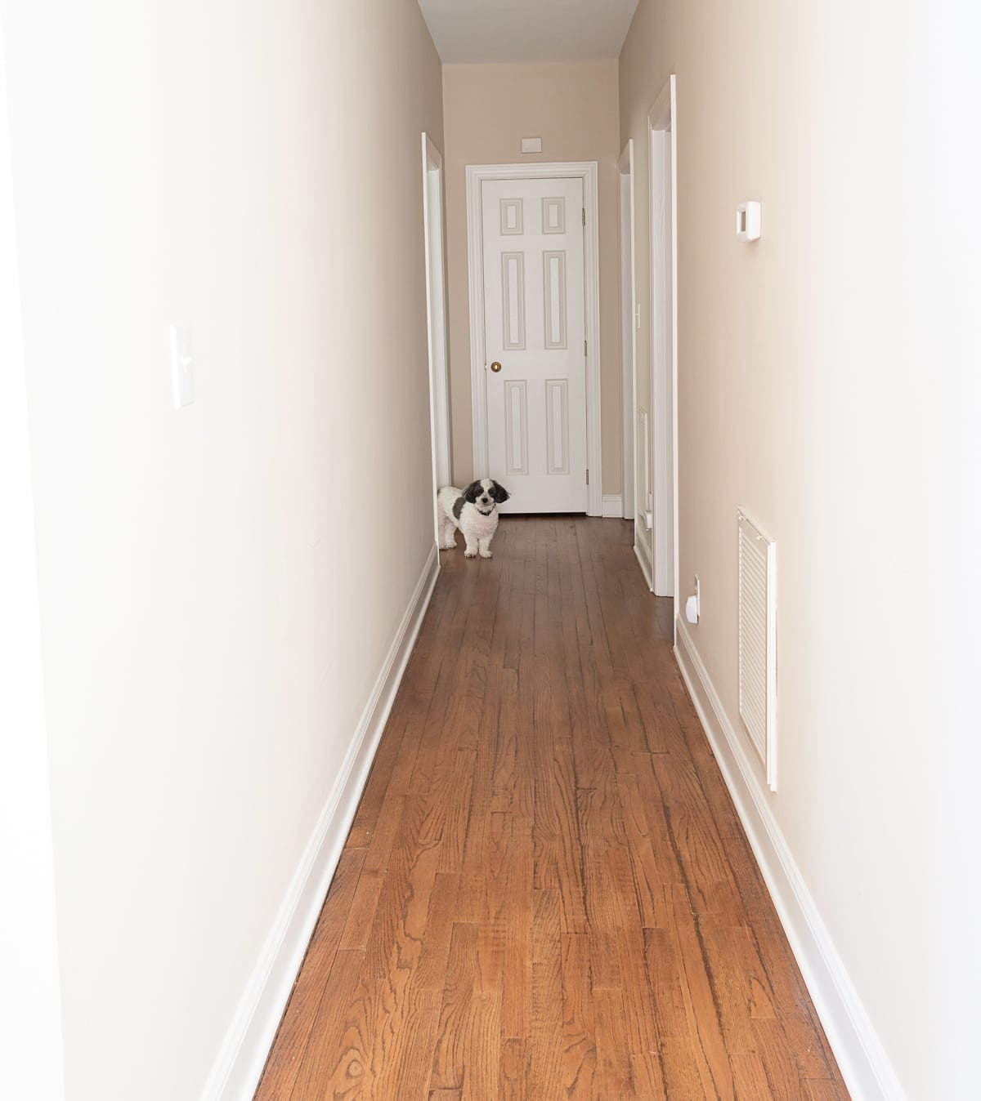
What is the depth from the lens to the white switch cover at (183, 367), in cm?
172.3
